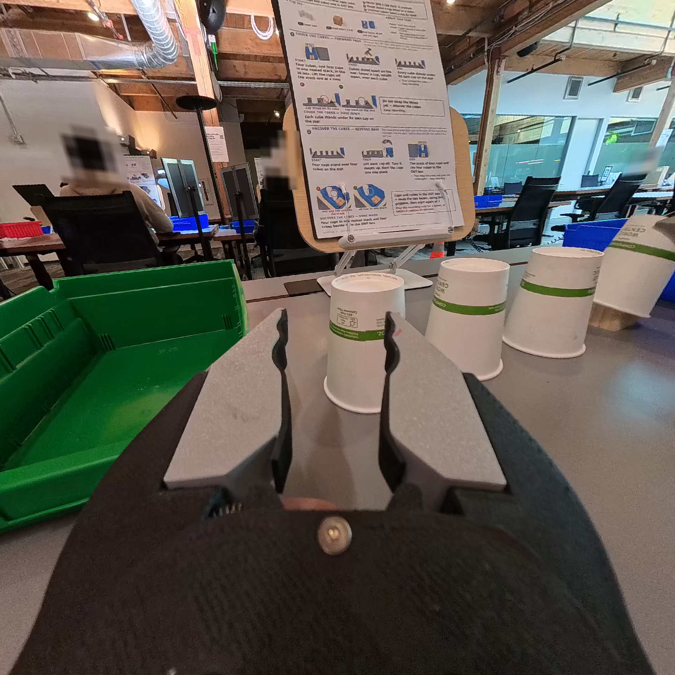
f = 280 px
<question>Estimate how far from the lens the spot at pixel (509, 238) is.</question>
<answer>112.2 inches</answer>
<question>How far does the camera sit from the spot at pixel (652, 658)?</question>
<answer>4.6 inches</answer>
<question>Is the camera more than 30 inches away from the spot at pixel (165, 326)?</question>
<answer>No</answer>
